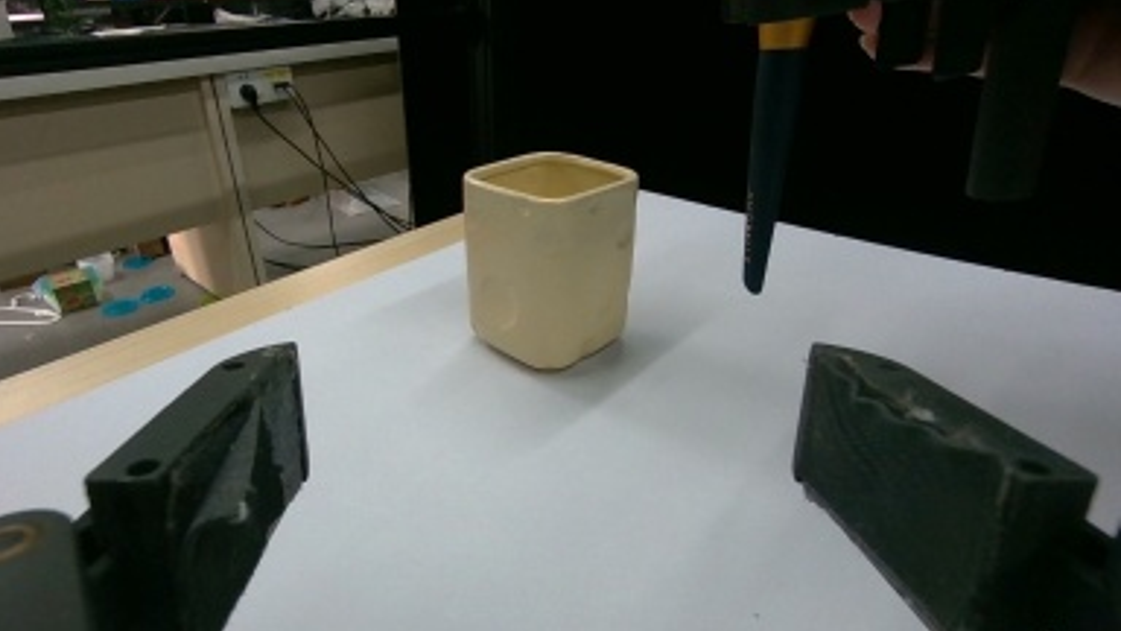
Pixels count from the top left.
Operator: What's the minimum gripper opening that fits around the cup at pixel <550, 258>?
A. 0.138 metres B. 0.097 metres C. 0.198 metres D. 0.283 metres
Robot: B.
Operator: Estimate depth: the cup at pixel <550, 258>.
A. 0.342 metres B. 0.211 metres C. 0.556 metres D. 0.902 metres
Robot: A.
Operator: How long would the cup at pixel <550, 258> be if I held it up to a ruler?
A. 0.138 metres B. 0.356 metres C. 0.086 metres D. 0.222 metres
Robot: A.
